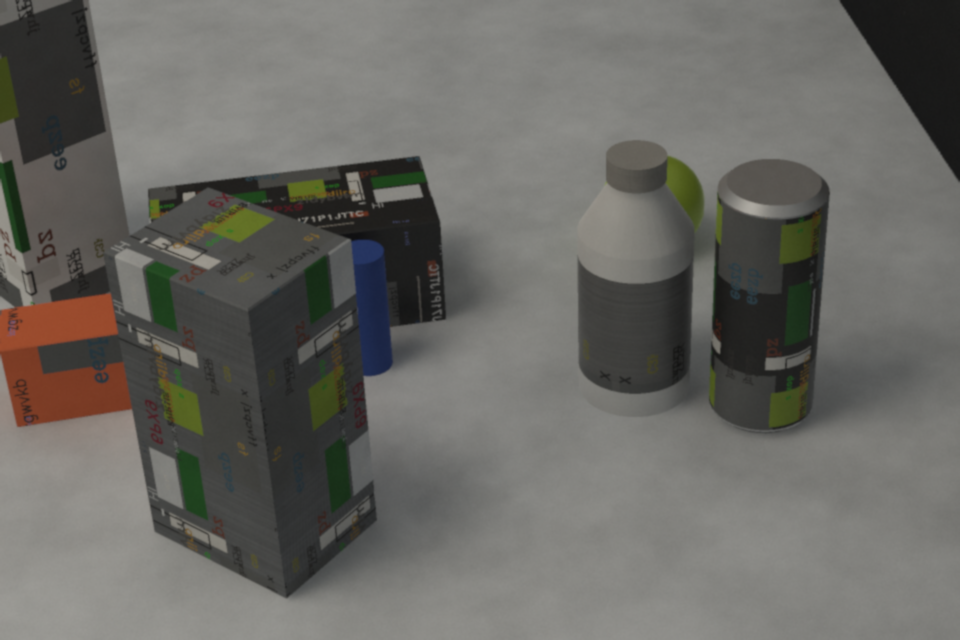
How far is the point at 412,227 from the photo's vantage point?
97.1 cm

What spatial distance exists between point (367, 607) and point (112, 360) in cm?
21.0

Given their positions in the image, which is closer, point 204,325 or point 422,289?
point 204,325

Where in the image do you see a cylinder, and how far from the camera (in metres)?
(372, 306), 0.942 metres

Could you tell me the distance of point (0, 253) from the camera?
1.02m

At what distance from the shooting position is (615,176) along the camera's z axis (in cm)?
86.9

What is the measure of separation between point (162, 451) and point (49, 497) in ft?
0.32

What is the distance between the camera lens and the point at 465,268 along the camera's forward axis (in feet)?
3.45

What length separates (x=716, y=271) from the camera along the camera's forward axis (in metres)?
0.88

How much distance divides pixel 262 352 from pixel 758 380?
0.880 ft

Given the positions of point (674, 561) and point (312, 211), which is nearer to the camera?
point (674, 561)

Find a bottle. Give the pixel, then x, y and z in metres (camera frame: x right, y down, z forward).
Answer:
(635, 287), at (0.076, -0.016, 0.883)

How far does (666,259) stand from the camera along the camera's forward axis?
877 mm

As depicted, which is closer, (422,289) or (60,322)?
(60,322)

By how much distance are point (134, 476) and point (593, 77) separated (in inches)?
19.55

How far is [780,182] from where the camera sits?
2.805ft

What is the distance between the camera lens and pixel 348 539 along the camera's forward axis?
33.50 inches

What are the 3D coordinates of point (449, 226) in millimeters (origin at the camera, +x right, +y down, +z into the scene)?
(-19, -57, 1093)

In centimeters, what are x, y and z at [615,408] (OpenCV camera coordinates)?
(7.0, 4.6, 92.7)
